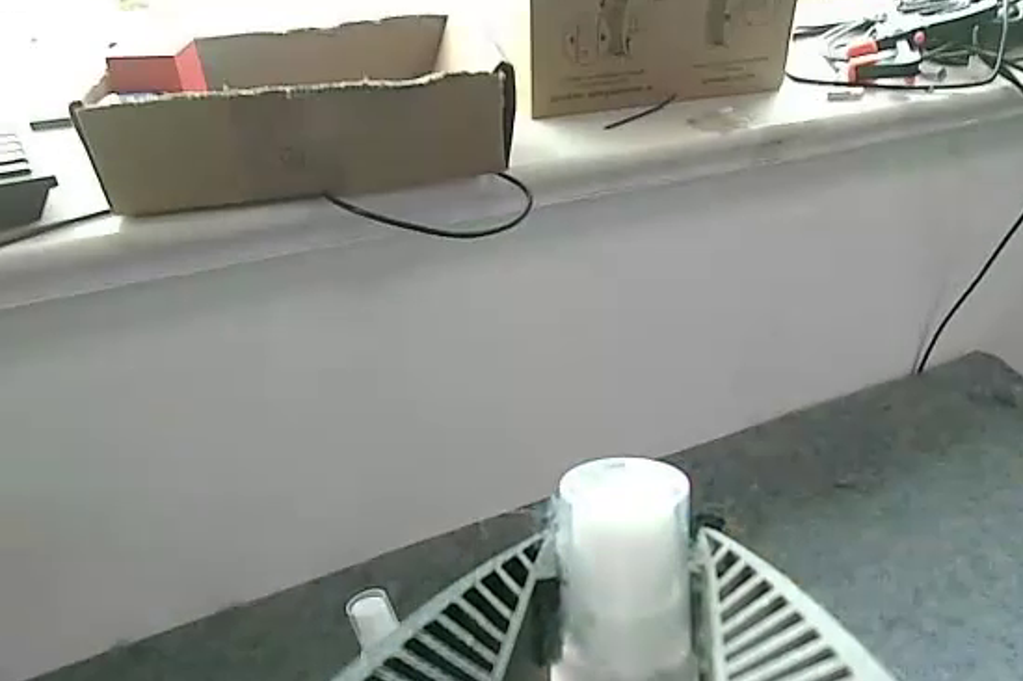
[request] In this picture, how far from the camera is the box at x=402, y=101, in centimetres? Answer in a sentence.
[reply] The distance between the lens and the box at x=402, y=101 is 36.7 cm.
